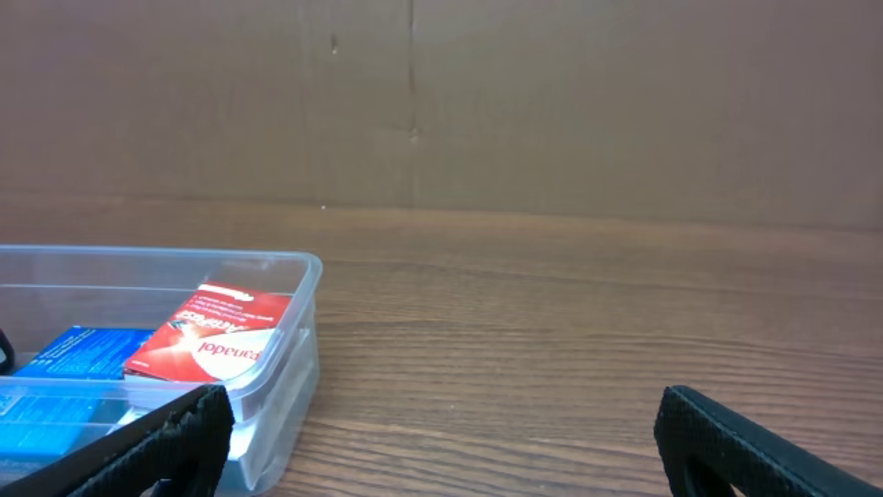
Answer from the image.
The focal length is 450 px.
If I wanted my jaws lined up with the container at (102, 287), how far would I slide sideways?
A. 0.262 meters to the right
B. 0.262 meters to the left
B.
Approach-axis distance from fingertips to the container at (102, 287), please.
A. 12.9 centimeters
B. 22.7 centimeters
B.
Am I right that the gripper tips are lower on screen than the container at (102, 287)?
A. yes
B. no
A.
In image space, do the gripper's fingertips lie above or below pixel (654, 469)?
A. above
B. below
A.
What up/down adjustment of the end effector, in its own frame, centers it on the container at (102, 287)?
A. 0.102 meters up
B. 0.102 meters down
B.
